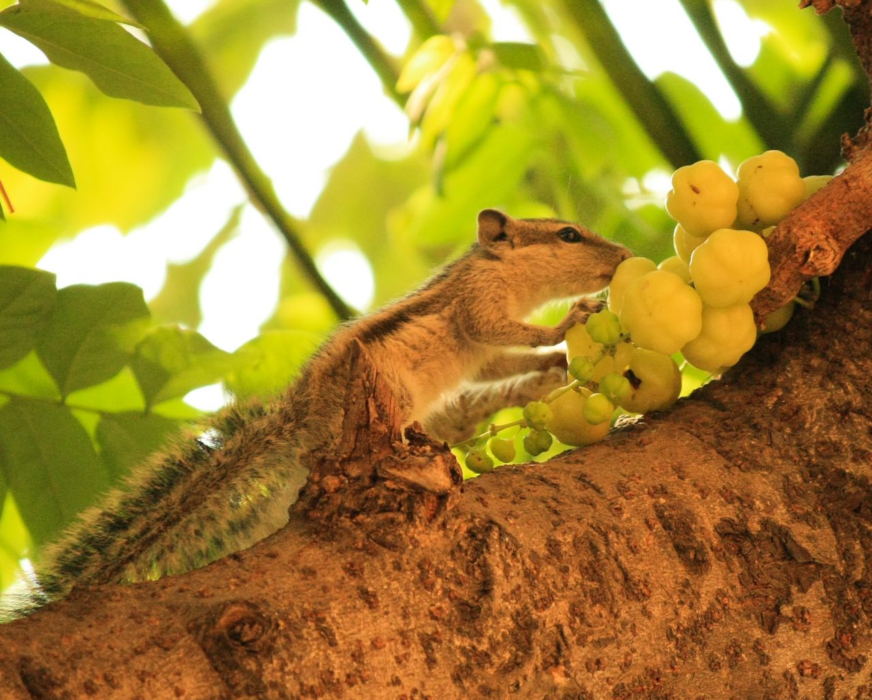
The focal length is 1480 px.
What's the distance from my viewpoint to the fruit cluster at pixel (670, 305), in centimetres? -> around 38.5 centimetres
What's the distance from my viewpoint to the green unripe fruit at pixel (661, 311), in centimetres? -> around 38.5 centimetres
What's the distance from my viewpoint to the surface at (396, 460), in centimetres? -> around 35.4 centimetres
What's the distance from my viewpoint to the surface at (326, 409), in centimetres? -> around 48.3 centimetres
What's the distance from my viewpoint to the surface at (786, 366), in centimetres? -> around 42.0 centimetres
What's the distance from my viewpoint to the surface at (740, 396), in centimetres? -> around 42.2 centimetres
